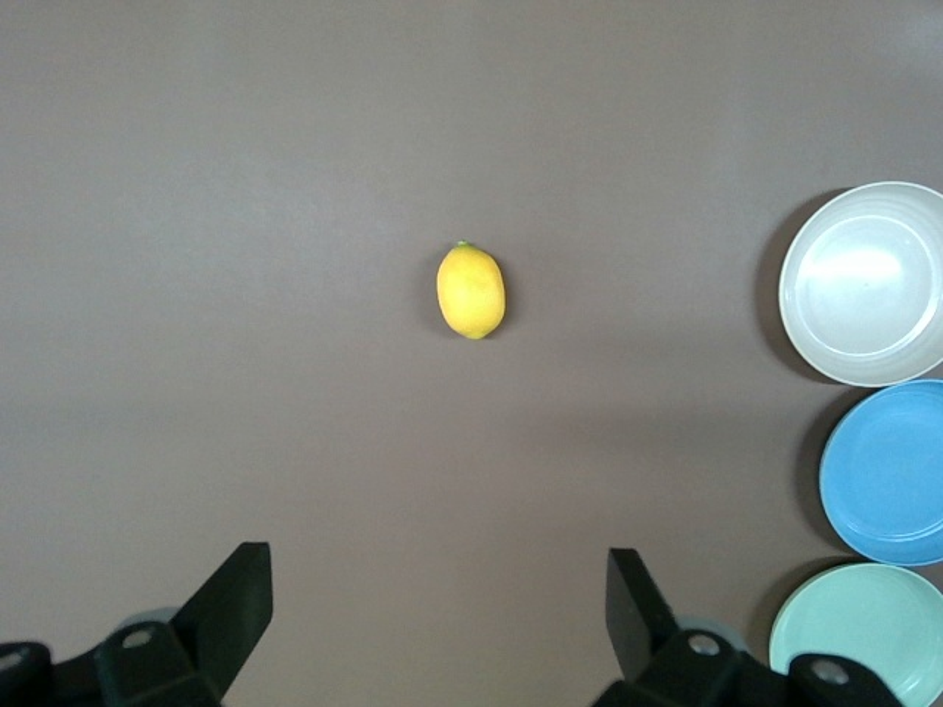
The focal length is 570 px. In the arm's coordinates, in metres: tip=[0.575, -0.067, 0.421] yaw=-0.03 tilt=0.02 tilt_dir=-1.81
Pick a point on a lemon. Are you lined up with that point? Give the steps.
Lemon: at (469, 280)
Going straight down, the gripper lands at: (468, 376)
Gap right in the image ≈ 0.004 m
Gap up in the image ≈ 0.096 m
Image right, in the arm's axes = (cos(yaw), sin(yaw)) = (cos(-0.03), sin(-0.03)) = (1.000, -0.030)
Image up, in the arm's axes = (-sin(yaw), cos(yaw)) = (0.030, 1.000)
Move = gap right × image right + gap up × image up = 0.004 × (1.000, -0.030) + 0.096 × (0.030, 1.000) = (0.007, 0.096) m
New position = tip + move = (0.575, -0.067) + (0.007, 0.096) = (0.582, 0.029) m
Distance to move = √(0.007² + 0.096²) = 0.096 m
Lined up (within 0.02 m)? 0.096 ≥ 0.02, so no
